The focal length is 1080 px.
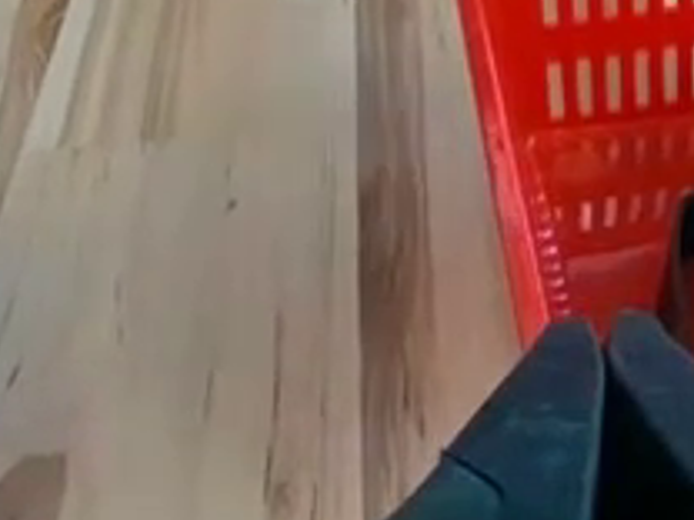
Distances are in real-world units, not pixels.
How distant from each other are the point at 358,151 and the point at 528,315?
0.404 feet

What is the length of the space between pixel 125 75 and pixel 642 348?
0.242 m

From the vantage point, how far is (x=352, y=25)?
1.017 feet

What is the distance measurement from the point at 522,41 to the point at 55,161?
12.5 cm

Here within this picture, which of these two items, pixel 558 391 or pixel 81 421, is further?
pixel 81 421

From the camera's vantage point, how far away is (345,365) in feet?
0.748

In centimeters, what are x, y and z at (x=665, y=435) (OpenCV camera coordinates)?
(2.3, 1.3, 7.7)

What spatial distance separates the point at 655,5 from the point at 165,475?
0.478 ft

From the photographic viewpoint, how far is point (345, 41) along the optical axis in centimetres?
30.5

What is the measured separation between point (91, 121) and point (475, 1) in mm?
127

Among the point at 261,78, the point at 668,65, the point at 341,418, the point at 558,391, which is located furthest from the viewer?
the point at 261,78

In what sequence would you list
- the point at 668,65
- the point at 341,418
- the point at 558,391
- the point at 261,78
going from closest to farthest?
the point at 558,391
the point at 341,418
the point at 668,65
the point at 261,78

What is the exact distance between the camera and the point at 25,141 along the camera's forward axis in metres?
0.296

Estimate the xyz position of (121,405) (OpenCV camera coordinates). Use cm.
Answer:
(-4.4, 2.9, 23.1)

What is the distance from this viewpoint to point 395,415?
8.57 inches

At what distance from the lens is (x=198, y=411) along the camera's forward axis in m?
0.227

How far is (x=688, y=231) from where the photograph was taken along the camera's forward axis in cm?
21.0

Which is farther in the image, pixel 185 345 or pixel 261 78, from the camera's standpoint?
pixel 261 78

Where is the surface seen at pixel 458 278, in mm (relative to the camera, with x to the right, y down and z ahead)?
(25, 4, 238)

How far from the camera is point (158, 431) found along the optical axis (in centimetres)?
22.5

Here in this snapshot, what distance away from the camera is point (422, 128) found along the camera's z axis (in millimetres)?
274
